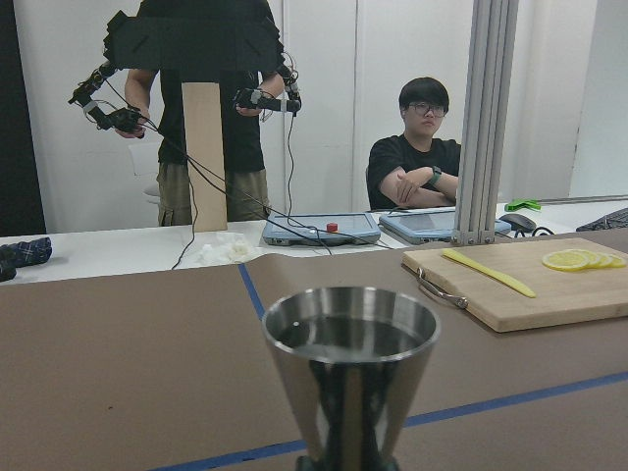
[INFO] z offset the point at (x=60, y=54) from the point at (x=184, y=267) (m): 1.2
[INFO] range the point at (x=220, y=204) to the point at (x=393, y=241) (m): 0.5
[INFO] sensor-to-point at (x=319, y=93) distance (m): 2.6
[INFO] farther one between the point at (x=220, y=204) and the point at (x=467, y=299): point at (x=220, y=204)
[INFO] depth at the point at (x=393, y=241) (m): 1.2
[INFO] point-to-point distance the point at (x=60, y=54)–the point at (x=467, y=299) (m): 2.3
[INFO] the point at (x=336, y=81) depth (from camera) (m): 2.6
